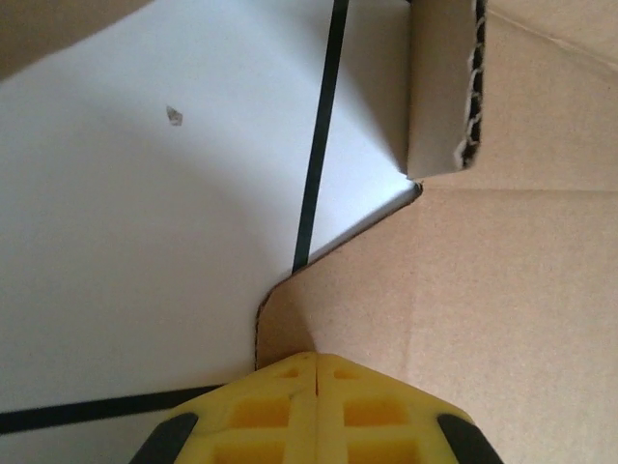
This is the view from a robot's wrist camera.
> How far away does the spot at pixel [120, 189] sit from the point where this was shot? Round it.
3 in
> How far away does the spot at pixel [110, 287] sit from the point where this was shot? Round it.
3 in
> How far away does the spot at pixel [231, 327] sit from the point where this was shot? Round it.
3 in
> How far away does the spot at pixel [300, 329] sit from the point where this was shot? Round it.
4 in
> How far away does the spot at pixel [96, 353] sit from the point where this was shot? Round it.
3 in
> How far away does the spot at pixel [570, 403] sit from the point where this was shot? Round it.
7 in
